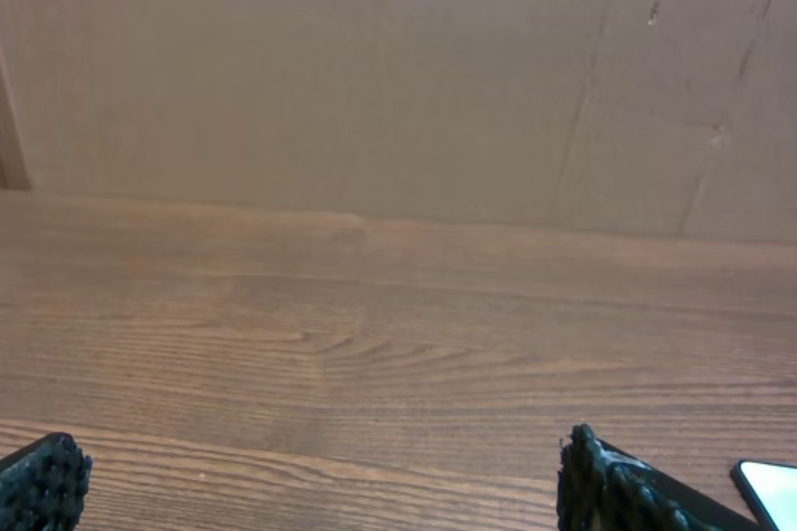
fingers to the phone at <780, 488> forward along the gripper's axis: 0.129 meters
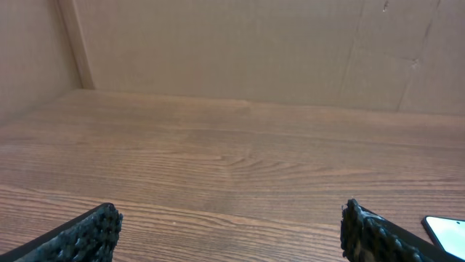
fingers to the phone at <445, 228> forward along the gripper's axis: 0.129 meters
